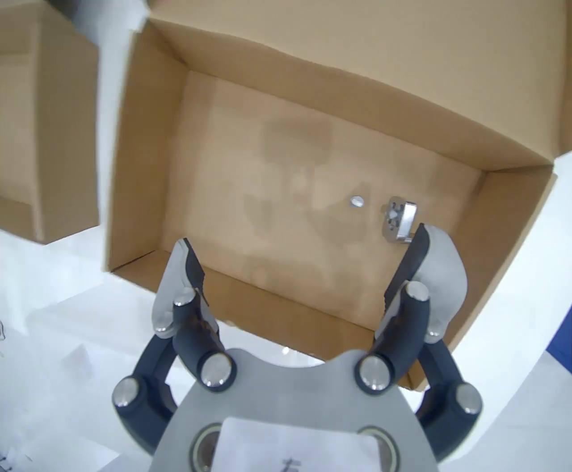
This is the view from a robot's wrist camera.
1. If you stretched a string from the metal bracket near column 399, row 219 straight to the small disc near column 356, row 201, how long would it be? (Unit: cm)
Best guess: 4.2 centimeters.
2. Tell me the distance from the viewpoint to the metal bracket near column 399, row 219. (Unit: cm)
Roughly 19.7 centimeters from the viewpoint.
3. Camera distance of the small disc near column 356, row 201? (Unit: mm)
I'd say 214 millimeters.
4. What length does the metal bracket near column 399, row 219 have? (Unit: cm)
Around 4.1 centimeters long.
